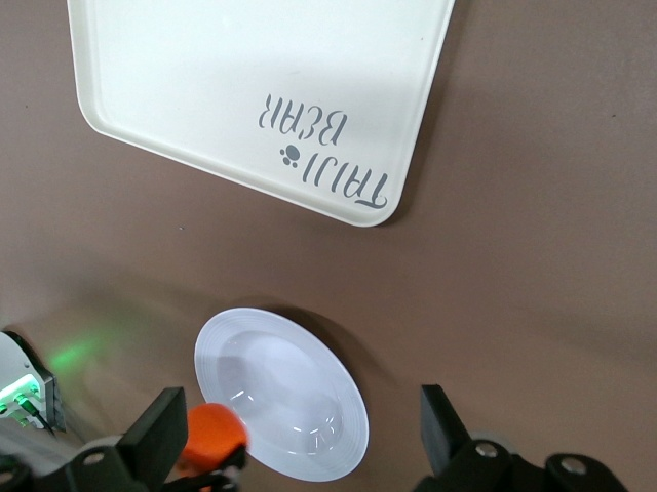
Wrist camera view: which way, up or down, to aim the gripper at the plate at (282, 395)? Down
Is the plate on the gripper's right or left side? Left
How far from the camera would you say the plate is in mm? Approximately 452 mm
